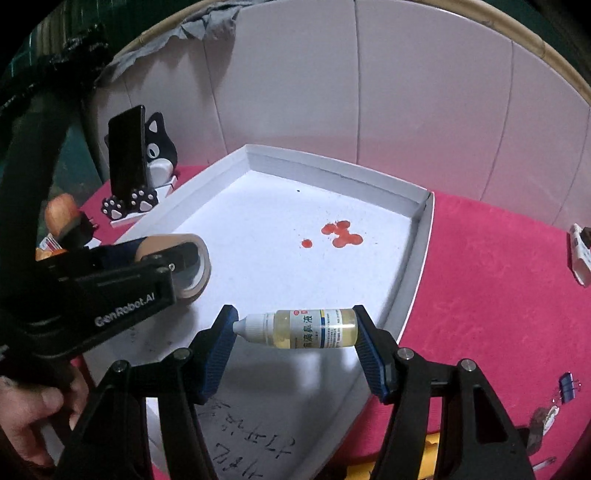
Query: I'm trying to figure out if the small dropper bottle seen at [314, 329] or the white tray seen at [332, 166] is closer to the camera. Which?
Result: the small dropper bottle
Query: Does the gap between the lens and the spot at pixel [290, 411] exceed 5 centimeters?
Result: yes
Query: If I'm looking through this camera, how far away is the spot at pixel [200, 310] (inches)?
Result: 6.8 inches
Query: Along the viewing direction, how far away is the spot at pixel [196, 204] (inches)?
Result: 10.2 inches
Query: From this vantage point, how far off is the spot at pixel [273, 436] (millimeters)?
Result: 107 millimeters
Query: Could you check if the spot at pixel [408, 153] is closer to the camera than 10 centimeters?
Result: no
